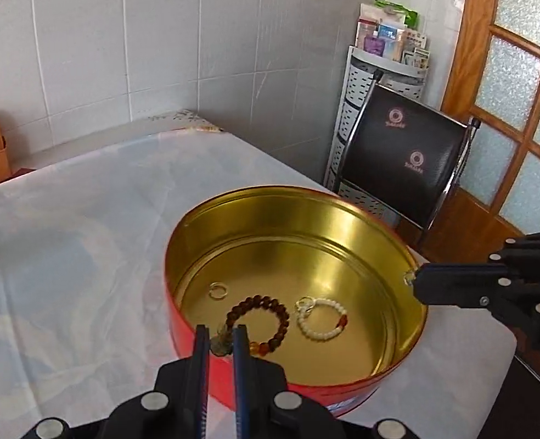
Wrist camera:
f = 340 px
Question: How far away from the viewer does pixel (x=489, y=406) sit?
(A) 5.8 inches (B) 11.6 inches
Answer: (B) 11.6 inches

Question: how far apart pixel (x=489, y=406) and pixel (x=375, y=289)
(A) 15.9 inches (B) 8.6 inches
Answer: (B) 8.6 inches

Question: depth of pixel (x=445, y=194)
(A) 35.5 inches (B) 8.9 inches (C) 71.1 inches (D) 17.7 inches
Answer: (A) 35.5 inches

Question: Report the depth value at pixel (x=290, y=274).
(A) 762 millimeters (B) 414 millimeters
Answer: (B) 414 millimeters

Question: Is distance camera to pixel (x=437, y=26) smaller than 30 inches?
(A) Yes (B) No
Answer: (B) No

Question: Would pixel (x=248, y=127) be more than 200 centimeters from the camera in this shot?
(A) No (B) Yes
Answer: (A) No

